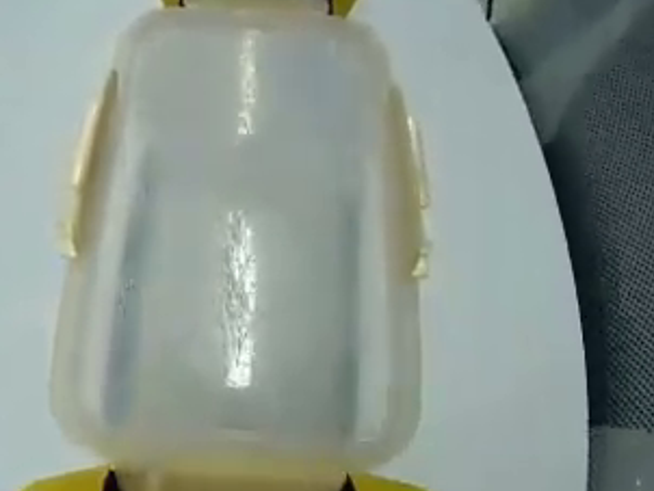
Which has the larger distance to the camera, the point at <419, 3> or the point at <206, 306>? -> The point at <419, 3>
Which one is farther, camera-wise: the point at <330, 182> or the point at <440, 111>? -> The point at <440, 111>
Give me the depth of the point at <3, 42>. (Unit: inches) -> 9.5 inches
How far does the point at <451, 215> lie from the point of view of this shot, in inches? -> 10.0 inches
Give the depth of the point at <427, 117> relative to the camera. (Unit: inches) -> 11.0 inches
